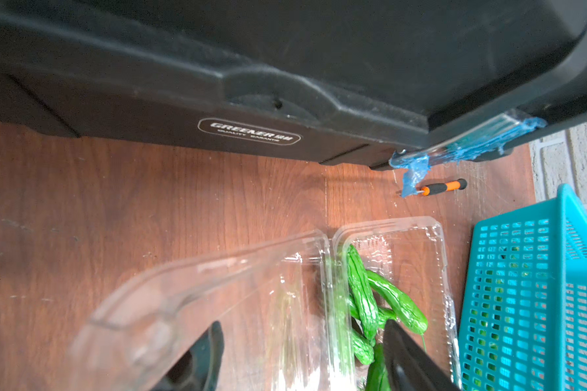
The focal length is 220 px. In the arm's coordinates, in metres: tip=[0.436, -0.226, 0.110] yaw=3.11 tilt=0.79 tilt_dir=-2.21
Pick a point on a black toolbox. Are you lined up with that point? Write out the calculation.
Black toolbox: pixel (333, 82)
Going straight down, the gripper lands at: (249, 284)
Error right in the picture ~ -0.004 m
Error up in the picture ~ 0.089 m
Picture right, in the arm's axes = (cos(yaw), sin(yaw)) = (cos(3.11), sin(3.11)) = (-1.000, 0.032)
Picture up, in the arm's axes = (-sin(yaw), cos(yaw)) = (-0.032, -1.000)
Move = error right * picture right + error up * picture up = -0.004 * (-1.000, 0.032) + 0.089 * (-0.032, -1.000) = (0.001, -0.089) m
Goal = tip + move = (0.436, -0.226) + (0.001, -0.089) = (0.437, -0.315) m
Distance to move = sqrt(0.001**2 + (-0.089)**2) = 0.089 m
Lined up (within 0.02 m)? 0.089 >= 0.02, so no
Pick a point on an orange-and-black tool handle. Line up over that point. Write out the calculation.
Orange-and-black tool handle: pixel (433, 189)
Going straight down, the gripper lands at: (249, 284)
Error right in the picture ~ 0.238 m
Error up in the picture ~ 0.093 m
Picture right, in the arm's axes = (cos(yaw), sin(yaw)) = (cos(3.11), sin(3.11)) = (-1.000, 0.032)
Picture up, in the arm's axes = (-sin(yaw), cos(yaw)) = (-0.032, -1.000)
Move = error right * picture right + error up * picture up = 0.238 * (-1.000, 0.032) + 0.093 * (-0.032, -1.000) = (-0.241, -0.085) m
Goal = tip + move = (0.436, -0.226) + (-0.241, -0.085) = (0.195, -0.311) m
Distance to move = sqrt((-0.241)**2 + (-0.085)**2) = 0.256 m
Lined up to begin with (within 0.02 m)? 0.256 >= 0.02, so no
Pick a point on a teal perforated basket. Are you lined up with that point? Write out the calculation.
Teal perforated basket: pixel (540, 338)
Going straight down, the gripper lands at: (249, 284)
Error right in the picture ~ 0.271 m
Error up in the picture ~ -0.059 m
Picture right, in the arm's axes = (cos(yaw), sin(yaw)) = (cos(3.11), sin(3.11)) = (-1.000, 0.032)
Picture up, in the arm's axes = (-sin(yaw), cos(yaw)) = (-0.032, -1.000)
Move = error right * picture right + error up * picture up = 0.271 * (-1.000, 0.032) + (-0.059) * (-0.032, -1.000) = (-0.269, 0.068) m
Goal = tip + move = (0.436, -0.226) + (-0.269, 0.068) = (0.167, -0.158) m
Distance to move = sqrt((-0.269)**2 + 0.068**2) = 0.277 m
Lined up (within 0.02 m)? 0.277 >= 0.02, so no
